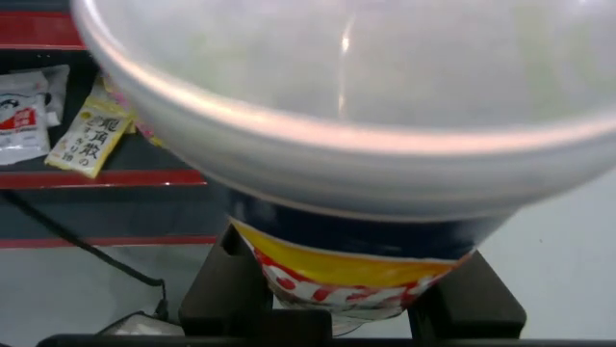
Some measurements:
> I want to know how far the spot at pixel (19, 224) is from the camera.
about 1040 millimeters
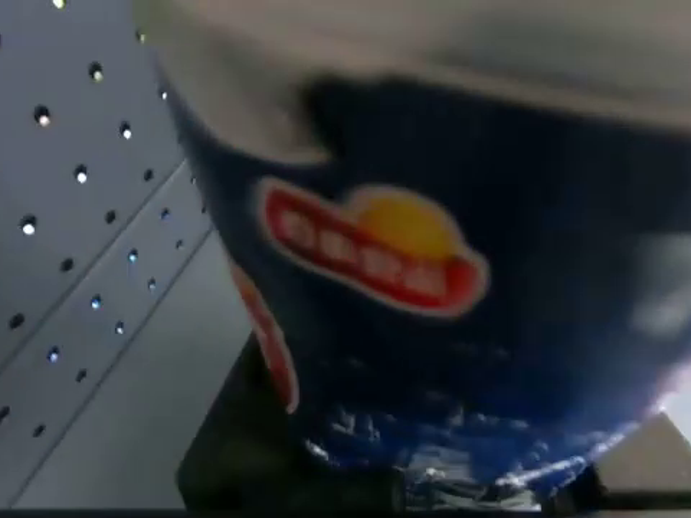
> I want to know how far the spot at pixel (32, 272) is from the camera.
about 167 millimeters
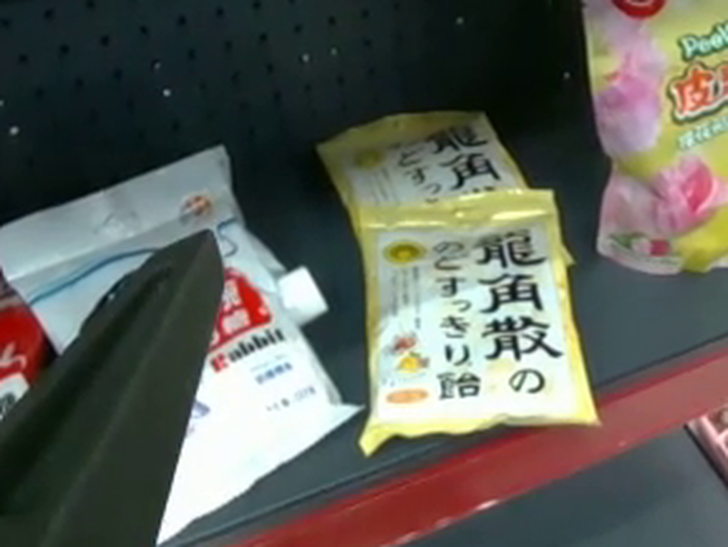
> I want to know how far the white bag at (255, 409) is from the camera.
about 456 millimeters
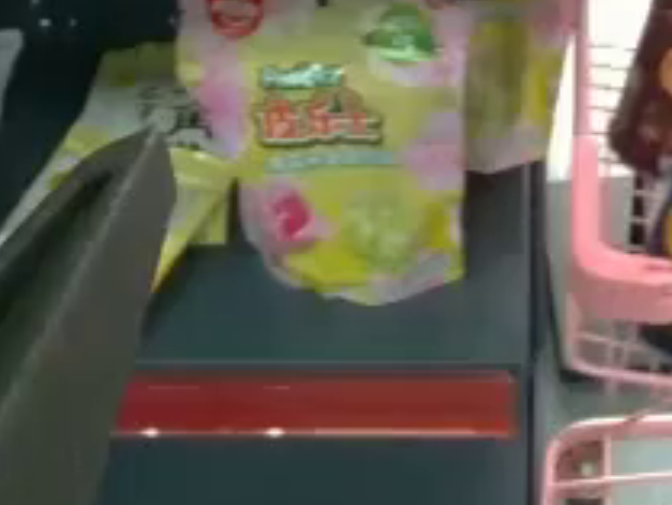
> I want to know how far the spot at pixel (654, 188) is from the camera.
about 573 millimeters
